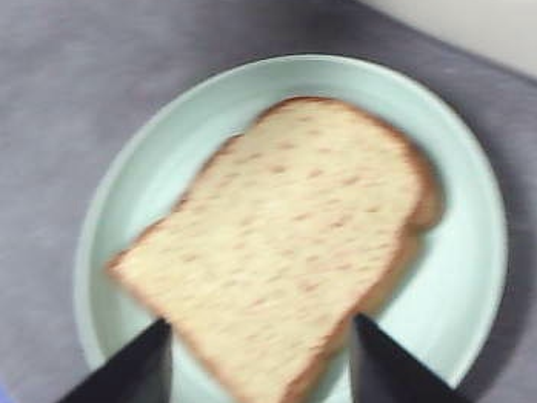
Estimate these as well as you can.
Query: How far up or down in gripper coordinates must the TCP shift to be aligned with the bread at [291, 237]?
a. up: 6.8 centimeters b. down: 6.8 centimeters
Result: b
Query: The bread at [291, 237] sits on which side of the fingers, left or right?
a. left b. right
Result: b
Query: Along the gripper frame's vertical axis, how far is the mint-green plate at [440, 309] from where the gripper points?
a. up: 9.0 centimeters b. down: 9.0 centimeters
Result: b
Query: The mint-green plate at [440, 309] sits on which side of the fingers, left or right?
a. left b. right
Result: b
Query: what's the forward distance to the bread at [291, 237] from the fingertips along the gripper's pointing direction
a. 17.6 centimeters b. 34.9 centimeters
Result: a
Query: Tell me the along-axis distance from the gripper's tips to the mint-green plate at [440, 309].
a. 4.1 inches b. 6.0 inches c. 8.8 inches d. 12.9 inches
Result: b
